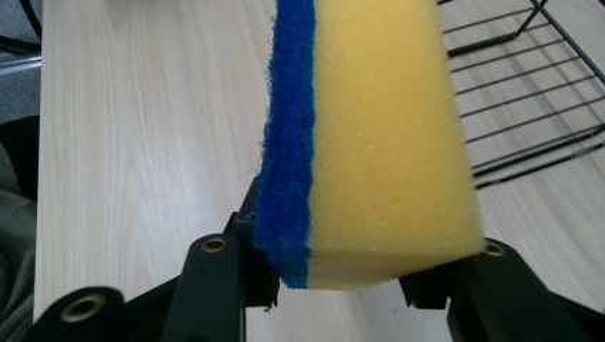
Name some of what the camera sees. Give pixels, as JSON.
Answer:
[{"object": "black wire rack", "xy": [520, 91]}]

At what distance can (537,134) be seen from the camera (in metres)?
0.241

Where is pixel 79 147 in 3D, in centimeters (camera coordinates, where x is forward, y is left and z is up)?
(24.6, 17.8, 1.9)

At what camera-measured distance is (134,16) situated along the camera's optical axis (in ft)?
0.987

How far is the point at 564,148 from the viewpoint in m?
0.237

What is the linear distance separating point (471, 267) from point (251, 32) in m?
0.280

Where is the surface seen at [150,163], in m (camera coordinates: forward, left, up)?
(0.240, 0.117, 0.006)

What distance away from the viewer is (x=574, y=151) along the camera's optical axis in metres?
0.235

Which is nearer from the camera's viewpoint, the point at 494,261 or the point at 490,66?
the point at 494,261

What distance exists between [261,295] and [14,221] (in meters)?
0.346

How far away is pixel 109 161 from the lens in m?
0.241

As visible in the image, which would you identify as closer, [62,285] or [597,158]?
[62,285]

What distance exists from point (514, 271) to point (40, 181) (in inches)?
11.72

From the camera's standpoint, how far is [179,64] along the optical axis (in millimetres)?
276

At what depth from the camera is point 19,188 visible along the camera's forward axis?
0.327 meters

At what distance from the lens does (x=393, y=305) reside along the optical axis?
196mm

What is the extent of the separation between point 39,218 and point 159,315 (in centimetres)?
22.6

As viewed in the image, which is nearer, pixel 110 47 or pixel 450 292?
pixel 450 292
